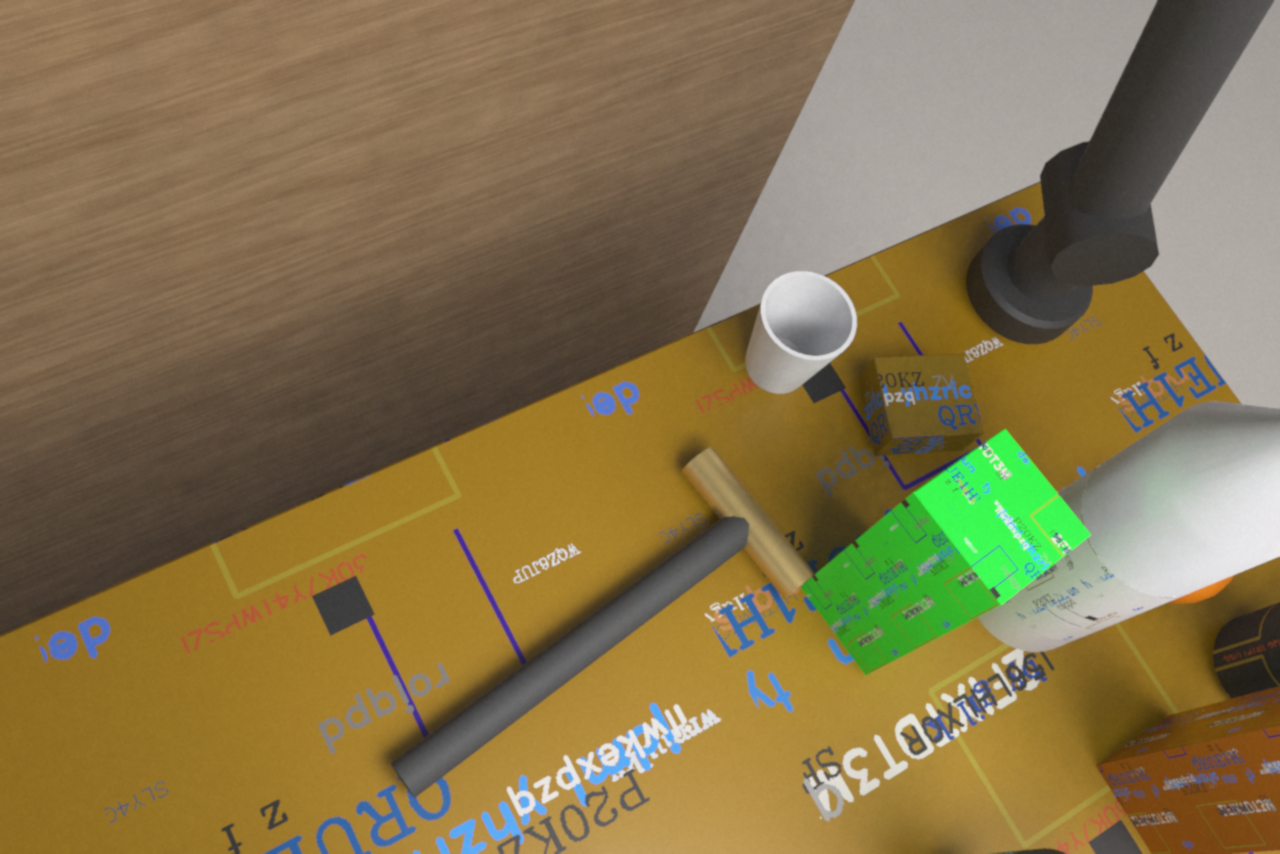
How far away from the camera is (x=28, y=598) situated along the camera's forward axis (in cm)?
141.1

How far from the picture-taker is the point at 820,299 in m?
0.814

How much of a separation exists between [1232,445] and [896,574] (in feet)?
0.622

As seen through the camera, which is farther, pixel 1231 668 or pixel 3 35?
pixel 1231 668

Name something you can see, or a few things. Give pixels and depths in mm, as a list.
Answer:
- cup (801, 327): 844 mm

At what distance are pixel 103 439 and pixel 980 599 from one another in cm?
90.1

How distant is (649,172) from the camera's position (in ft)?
4.110

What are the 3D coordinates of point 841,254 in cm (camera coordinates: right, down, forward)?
(33.1, -28.3, 191.9)

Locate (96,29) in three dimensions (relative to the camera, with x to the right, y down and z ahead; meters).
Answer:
(-0.330, -0.241, 0.709)

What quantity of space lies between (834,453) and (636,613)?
19.8 centimetres

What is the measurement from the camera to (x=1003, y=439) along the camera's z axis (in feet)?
2.086

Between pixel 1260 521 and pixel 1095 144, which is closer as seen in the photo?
pixel 1260 521

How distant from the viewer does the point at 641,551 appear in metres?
0.784

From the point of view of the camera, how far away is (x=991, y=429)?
86.8 cm

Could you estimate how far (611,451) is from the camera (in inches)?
31.78

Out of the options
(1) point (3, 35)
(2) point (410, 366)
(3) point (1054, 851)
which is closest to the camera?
(3) point (1054, 851)

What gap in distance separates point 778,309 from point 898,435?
122 millimetres

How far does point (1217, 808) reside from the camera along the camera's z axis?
0.689 m
